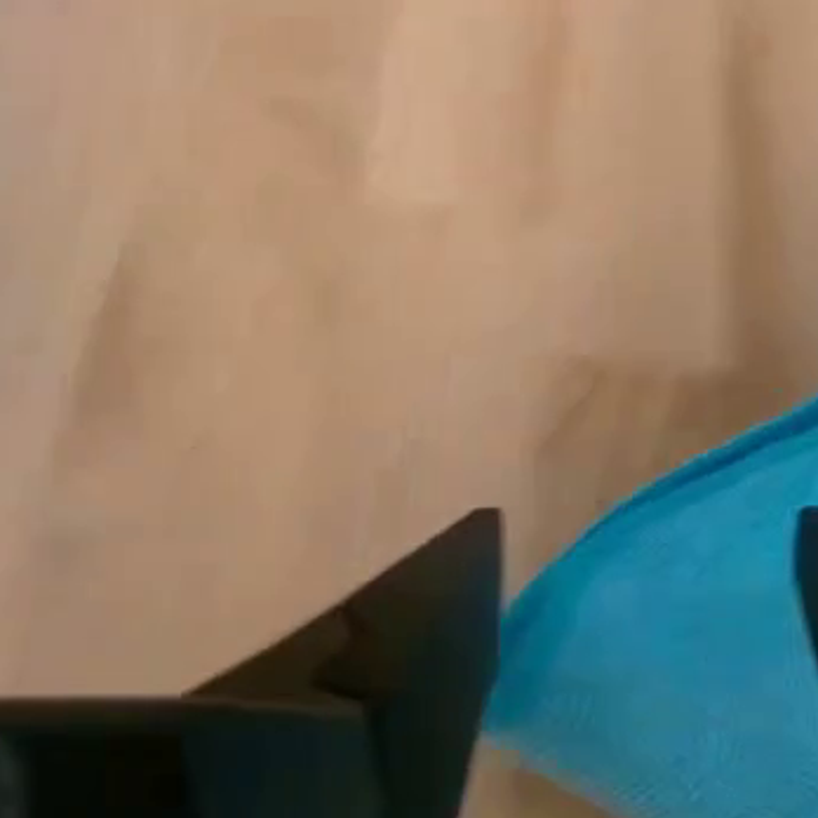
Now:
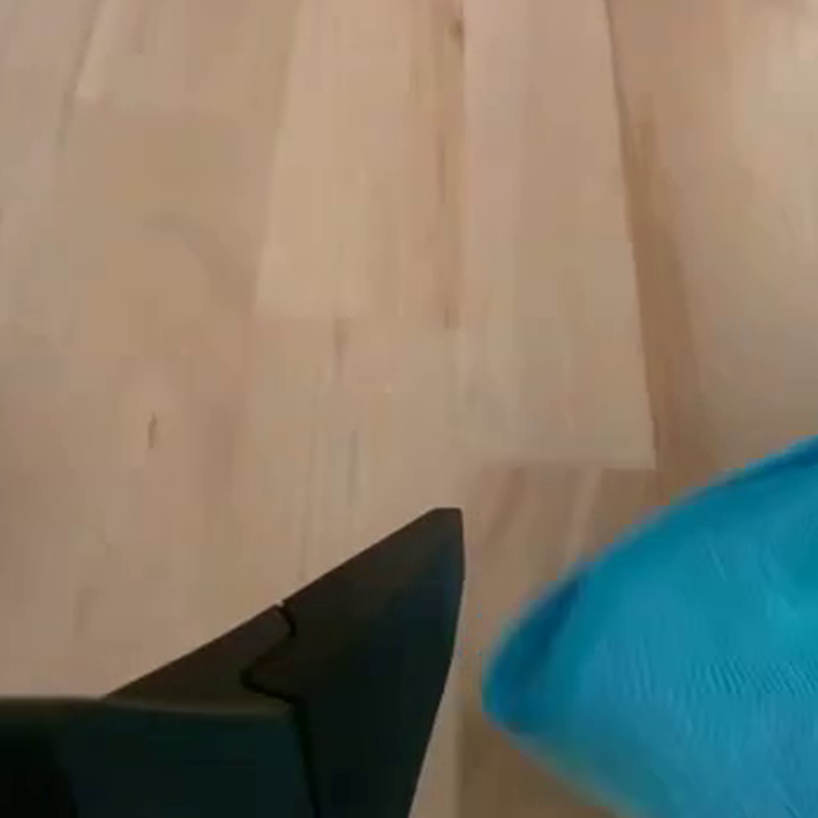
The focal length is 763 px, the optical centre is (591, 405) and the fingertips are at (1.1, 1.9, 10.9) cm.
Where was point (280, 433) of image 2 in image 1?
[379, 317]
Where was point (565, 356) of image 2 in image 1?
[651, 255]
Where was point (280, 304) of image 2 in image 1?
[383, 190]
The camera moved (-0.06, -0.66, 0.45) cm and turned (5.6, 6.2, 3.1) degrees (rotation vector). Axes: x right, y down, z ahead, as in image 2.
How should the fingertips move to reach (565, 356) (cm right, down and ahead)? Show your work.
Same point in image 1: (651, 255)
Lens distortion: small
Corrected for the turn = (651, 255) rotated by (-5.6, -6.2, -3.1) degrees = (562, 331)
Disparity in y = 331 − 356 = -25 px
Pixels from centre = 331 − 405 = -74 px
Depth = (focal length × move down − pixels from centre × move ahead) ÷ disparity = (763 × (-0.66) − (-74) × 0.45) ÷ (-25) = (-503.58 − (-33.3)) ÷ (-25) = -470.28 ÷ (-25) = 18.8 cm
Right of the camera = (x − centre x) × depth ÷ focal length = (565 − 591) × 18.8 ÷ 763 = -0.6 cm
Down from the camera = (y − centre y) × depth ÷ focal length = (356 − 405) × 18.8 ÷ 763 = -1.2 cm
Offset = (right, down, depth) − fingertips = (-0.6, -1.2, 18.8) − (1.1, 1.9, 10.9) = (-1.7, -3.1, 7.9) cm
Between the fingers? no
